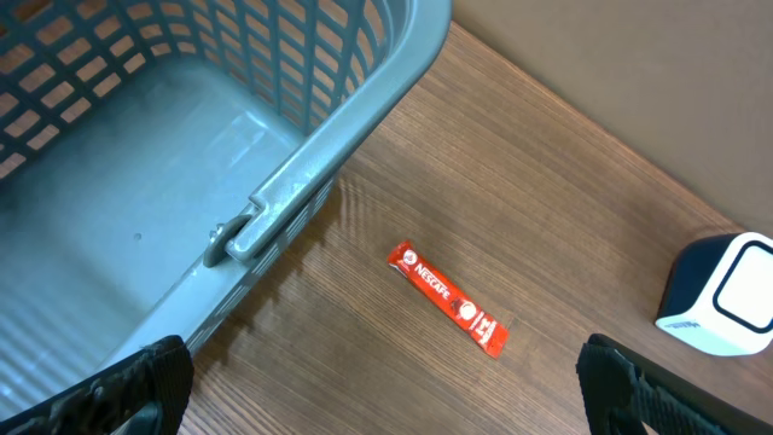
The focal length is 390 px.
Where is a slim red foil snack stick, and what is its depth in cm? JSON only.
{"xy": [487, 331], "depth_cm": 41.9}
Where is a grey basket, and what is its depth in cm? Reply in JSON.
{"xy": [191, 108], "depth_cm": 40.4}
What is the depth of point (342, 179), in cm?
44.4
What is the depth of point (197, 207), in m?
0.38
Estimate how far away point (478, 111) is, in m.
0.49
